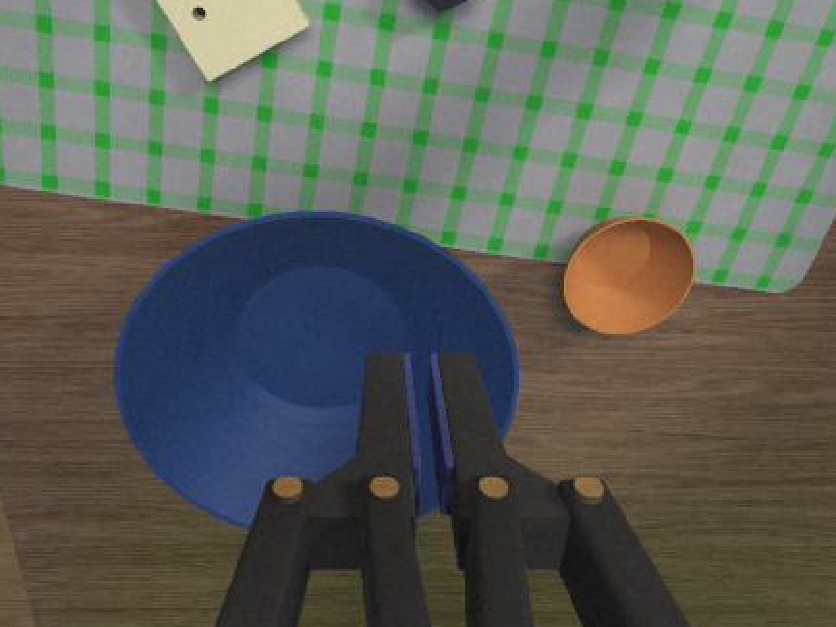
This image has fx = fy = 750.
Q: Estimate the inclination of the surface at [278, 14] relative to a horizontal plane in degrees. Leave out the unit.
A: 0
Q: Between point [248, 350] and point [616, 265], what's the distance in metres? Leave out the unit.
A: 0.27
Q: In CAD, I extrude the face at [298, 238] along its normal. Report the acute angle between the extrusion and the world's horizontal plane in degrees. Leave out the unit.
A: 46
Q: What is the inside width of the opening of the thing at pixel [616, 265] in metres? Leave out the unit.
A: 0.08
